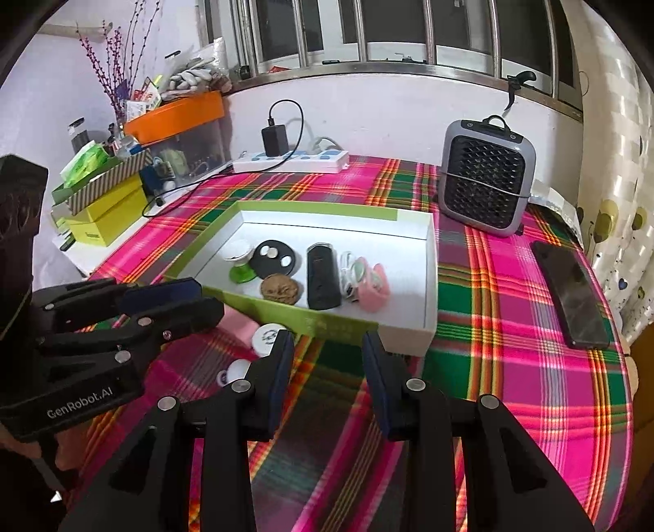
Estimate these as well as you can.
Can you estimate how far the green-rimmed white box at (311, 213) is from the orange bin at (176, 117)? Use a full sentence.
Between the orange bin at (176, 117) and the green-rimmed white box at (311, 213), the distance is 42.4 centimetres.

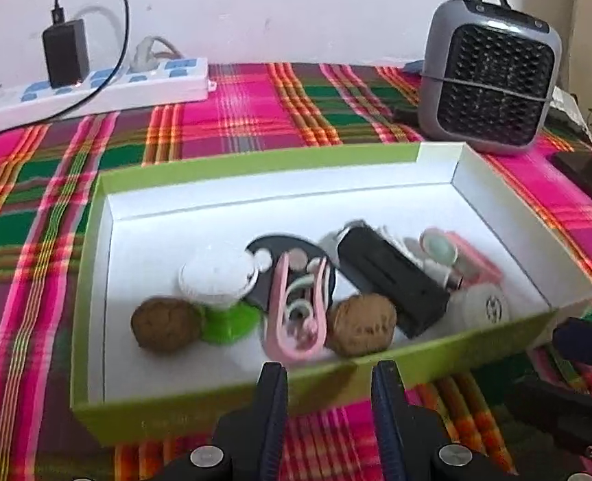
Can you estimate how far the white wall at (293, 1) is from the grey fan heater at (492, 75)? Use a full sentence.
Between the grey fan heater at (492, 75) and the white wall at (293, 1), the distance is 28.0 centimetres.

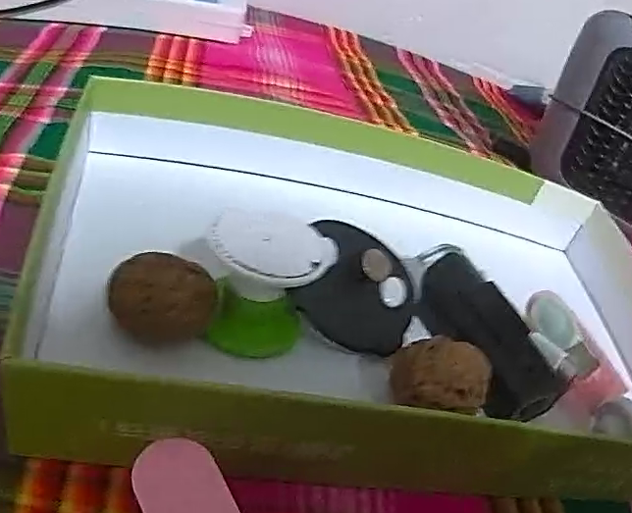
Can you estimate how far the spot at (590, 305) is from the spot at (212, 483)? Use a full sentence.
Between the spot at (212, 483) and the spot at (590, 305), the distance is 22.4 centimetres.

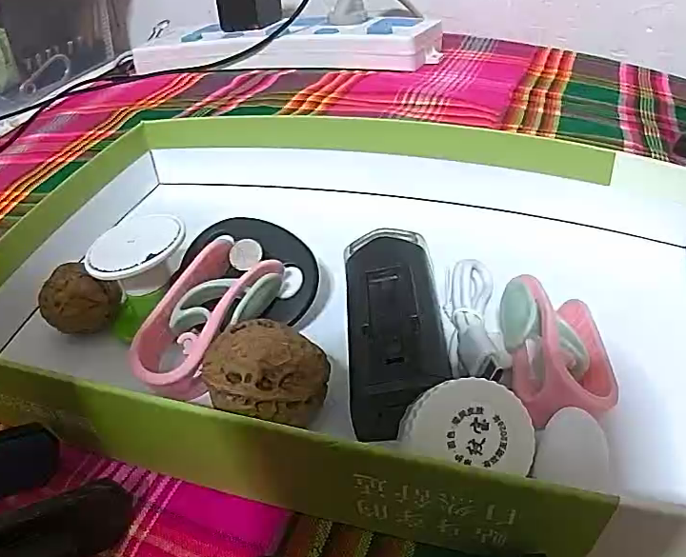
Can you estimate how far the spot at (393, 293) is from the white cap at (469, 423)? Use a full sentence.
Between the white cap at (469, 423) and the spot at (393, 293), the distance is 5.4 centimetres.

